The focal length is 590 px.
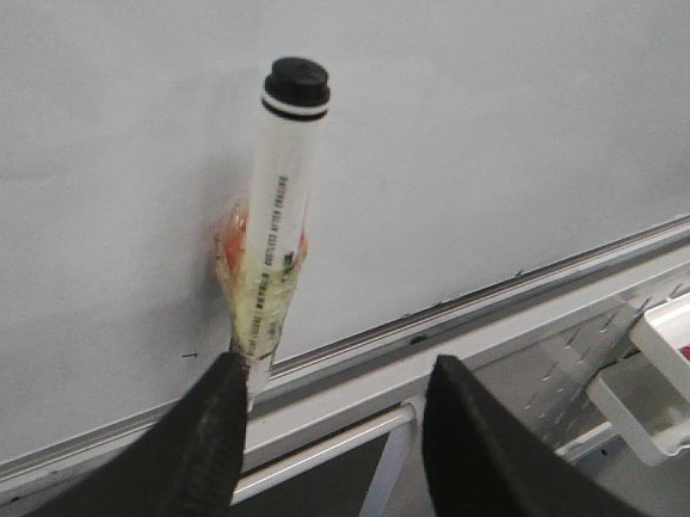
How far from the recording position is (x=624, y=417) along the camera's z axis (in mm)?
528

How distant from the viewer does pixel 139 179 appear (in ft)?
0.493

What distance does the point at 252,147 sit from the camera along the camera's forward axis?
0.162 m

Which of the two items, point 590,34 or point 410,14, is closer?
point 410,14

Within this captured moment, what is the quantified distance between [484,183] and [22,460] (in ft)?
0.628

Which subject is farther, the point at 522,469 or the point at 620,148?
the point at 620,148

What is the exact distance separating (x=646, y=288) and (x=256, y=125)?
1.141 ft

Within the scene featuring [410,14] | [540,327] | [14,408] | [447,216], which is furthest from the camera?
[540,327]

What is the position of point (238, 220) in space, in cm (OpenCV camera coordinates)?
(-3.2, -1.1, 17.4)

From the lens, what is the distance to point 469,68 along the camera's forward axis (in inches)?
7.20

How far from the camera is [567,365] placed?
0.482 meters

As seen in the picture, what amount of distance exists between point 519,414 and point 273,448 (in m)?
0.292

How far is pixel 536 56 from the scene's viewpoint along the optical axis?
0.640 ft

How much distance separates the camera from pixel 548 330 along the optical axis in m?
0.367

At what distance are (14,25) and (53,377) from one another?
0.363 ft

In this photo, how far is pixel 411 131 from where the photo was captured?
0.188 meters

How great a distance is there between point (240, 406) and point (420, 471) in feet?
1.269

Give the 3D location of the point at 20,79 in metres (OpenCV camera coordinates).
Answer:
(-0.066, -0.037, 0.120)

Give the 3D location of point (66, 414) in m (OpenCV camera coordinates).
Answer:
(-0.092, 0.051, 0.198)

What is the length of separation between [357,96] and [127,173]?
67mm

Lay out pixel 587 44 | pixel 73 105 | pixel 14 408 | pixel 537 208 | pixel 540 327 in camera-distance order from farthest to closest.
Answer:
pixel 540 327 > pixel 537 208 > pixel 587 44 > pixel 14 408 > pixel 73 105

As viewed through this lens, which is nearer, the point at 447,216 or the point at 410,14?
the point at 410,14

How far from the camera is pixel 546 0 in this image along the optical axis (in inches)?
7.10
